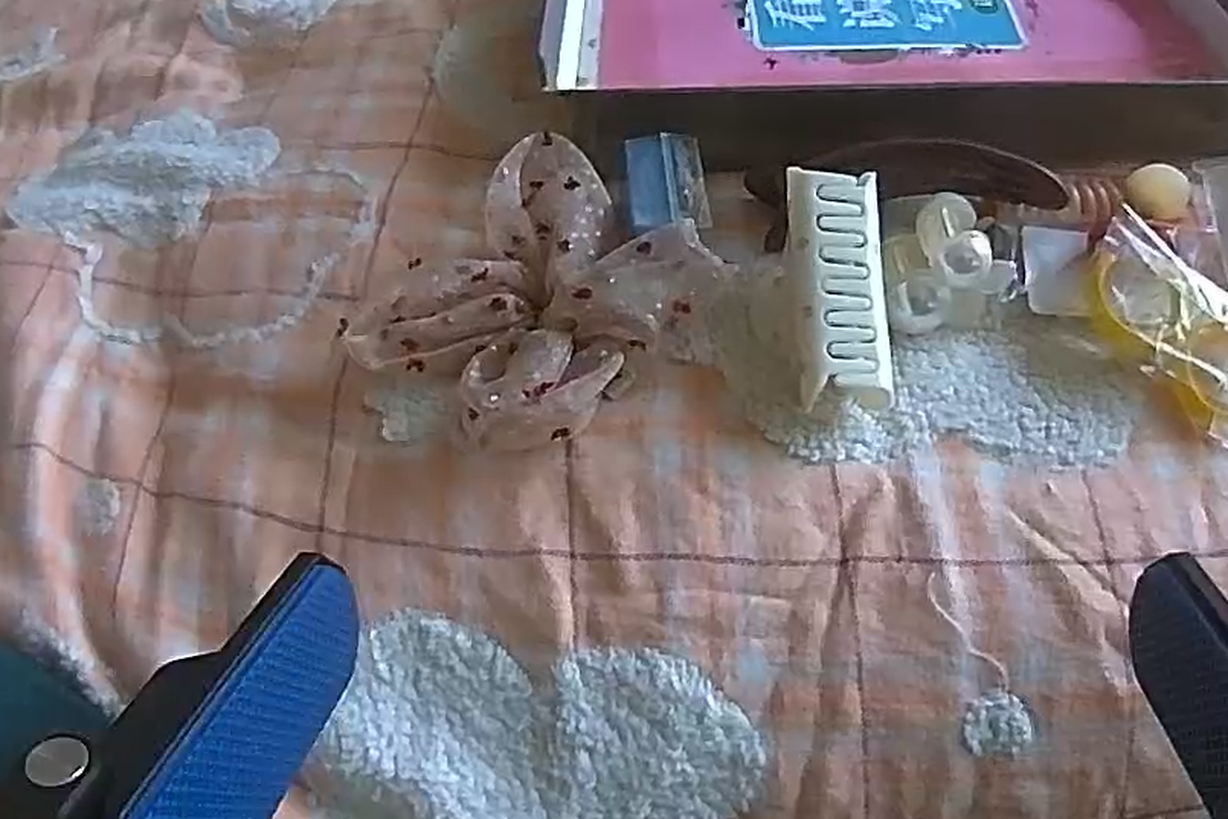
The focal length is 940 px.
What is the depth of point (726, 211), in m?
0.329
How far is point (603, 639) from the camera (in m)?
0.238
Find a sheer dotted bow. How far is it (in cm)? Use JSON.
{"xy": [536, 308], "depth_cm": 28.3}
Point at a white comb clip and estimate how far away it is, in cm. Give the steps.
Pixel: (844, 285)
Edges: (825, 172), (846, 397)
Size in pixels = √((846 - 825)² + (397 - 172)²) = 226 px
True size ≈ 6.8 cm
Depth = focal length × true size / size in pixels = 940 × 6.8 / 226 = 28.3 cm
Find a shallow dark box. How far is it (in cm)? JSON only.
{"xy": [1199, 102], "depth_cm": 32.7}
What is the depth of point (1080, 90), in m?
0.318
